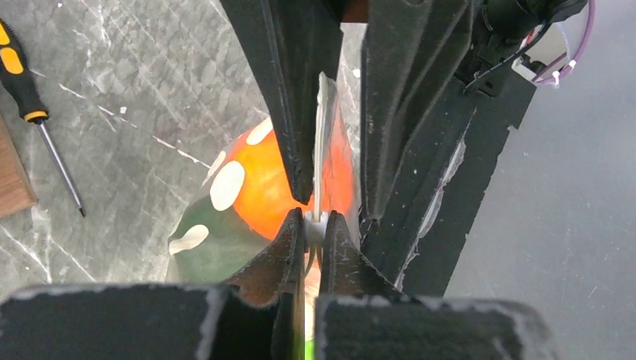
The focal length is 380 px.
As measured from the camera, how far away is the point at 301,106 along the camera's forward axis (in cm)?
12.7

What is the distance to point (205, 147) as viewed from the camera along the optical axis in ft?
1.27

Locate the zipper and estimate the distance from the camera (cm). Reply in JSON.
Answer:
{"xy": [322, 128], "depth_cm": 14.0}

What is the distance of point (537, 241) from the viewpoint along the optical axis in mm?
433

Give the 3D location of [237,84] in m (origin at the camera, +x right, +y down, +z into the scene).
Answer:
(-0.083, -0.100, 0.400)

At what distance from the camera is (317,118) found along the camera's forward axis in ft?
0.45

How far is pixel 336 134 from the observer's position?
166mm

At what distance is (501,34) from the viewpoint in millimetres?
436

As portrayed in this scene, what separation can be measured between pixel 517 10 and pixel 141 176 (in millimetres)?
428

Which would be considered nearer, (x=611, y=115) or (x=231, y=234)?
(x=231, y=234)

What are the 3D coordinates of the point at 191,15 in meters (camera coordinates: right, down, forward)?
(-0.132, -0.173, 0.402)

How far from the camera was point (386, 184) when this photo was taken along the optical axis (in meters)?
0.13

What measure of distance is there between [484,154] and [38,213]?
460mm

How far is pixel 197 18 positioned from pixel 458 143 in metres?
0.32

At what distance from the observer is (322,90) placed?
13.9 centimetres

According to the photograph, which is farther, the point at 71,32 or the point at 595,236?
the point at 595,236

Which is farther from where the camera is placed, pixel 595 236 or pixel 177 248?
pixel 595 236

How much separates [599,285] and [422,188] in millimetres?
256
